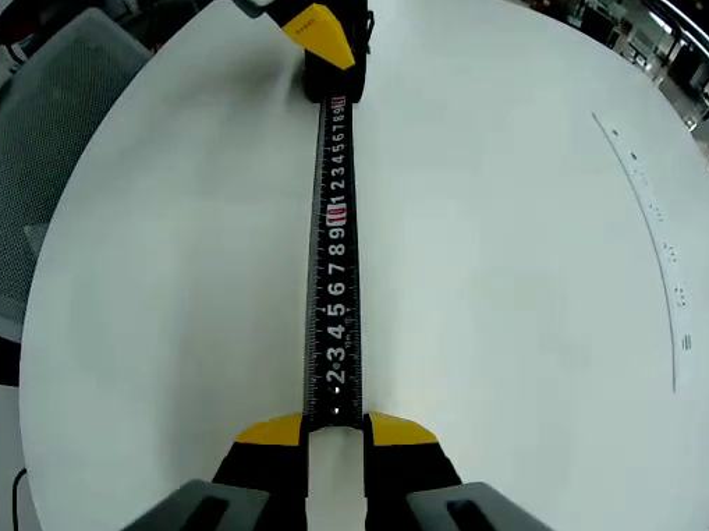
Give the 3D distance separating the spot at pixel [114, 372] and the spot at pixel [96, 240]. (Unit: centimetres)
Around 10.5 cm
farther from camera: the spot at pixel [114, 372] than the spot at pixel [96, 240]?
Nope
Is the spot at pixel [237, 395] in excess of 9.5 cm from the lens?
Yep
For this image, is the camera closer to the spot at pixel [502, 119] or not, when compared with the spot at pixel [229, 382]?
Nope
